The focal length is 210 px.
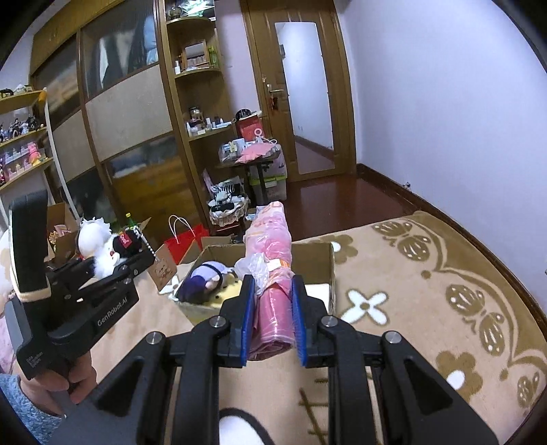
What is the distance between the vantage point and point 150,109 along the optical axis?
1003mm

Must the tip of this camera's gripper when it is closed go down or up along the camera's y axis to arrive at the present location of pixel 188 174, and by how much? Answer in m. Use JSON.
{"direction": "up", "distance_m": 0.381}

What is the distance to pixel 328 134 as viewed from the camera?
6.302 feet

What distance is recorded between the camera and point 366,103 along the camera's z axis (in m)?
1.593

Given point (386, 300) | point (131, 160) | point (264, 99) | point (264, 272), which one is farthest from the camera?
point (264, 99)

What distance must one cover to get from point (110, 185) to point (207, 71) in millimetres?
1064

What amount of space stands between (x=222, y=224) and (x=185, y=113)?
821 millimetres

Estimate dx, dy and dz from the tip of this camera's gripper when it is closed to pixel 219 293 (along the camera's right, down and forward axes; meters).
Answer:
(-0.090, 0.074, 0.204)

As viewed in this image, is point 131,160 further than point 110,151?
Yes

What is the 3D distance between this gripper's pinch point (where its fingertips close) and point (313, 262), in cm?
25.3

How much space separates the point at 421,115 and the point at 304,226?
3.845 feet

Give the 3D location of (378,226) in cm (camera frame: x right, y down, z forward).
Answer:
(28.4, -0.2, 51.9)

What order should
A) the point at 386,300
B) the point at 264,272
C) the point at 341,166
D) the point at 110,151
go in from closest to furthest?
the point at 264,272
the point at 386,300
the point at 110,151
the point at 341,166

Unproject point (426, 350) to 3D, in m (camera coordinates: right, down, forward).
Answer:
(0.244, 0.194, 0.224)

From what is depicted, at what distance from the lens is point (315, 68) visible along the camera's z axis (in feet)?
5.090

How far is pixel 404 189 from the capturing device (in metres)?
1.459

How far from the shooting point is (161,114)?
1.041m

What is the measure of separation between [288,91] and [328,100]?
1.375ft

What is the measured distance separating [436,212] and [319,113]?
1.376 m

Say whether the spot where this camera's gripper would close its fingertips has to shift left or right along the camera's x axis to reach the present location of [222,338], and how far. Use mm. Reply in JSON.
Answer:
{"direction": "left", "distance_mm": 21}

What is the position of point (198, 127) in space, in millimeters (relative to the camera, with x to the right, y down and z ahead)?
(-496, -669, 1236)

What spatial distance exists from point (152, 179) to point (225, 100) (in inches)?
30.53

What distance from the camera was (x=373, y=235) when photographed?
49.4 cm

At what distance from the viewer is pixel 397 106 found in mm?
1226

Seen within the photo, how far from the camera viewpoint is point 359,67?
1.439m

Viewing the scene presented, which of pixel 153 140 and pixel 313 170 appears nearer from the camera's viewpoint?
pixel 153 140
